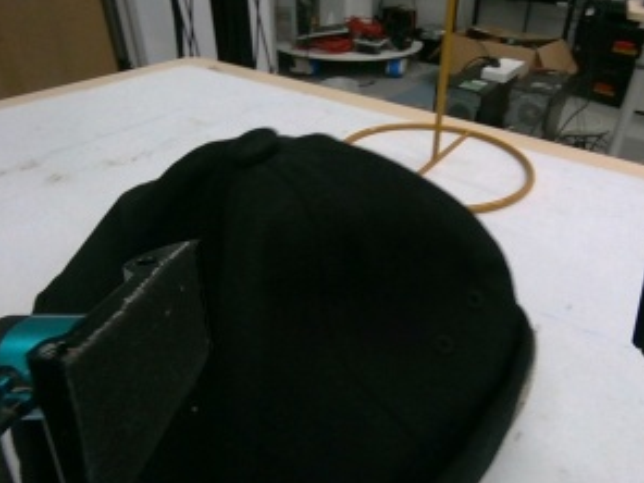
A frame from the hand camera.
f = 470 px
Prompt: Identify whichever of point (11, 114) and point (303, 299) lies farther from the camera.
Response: point (11, 114)

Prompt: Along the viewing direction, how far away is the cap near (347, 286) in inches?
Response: 5.7

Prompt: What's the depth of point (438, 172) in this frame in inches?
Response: 14.2

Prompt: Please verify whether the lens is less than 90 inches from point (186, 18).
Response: yes

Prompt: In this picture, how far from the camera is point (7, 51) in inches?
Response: 63.6

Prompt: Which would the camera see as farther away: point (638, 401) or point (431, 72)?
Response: point (431, 72)

